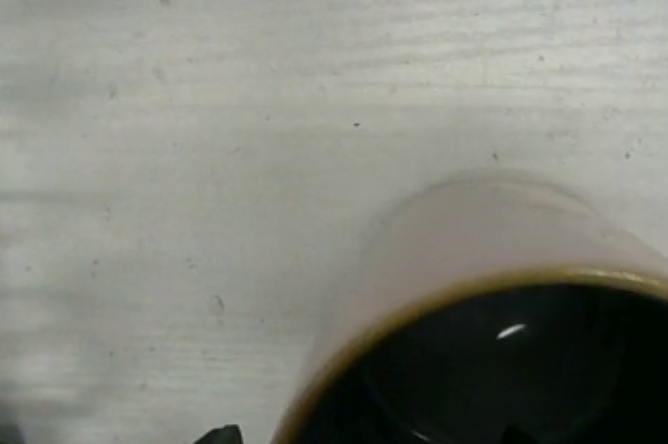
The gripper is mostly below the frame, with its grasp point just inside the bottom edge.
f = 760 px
Operator: How much lateral travel brings the tool tip in line with the mug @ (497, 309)?
a. left by 3.6 cm
b. right by 3.6 cm
Robot: b. right by 3.6 cm
Operator: How far away along the pointing direction is the mug from the gripper fingertips?
a. 11.8 cm
b. 8.3 cm
c. 5.8 cm
Robot: c. 5.8 cm
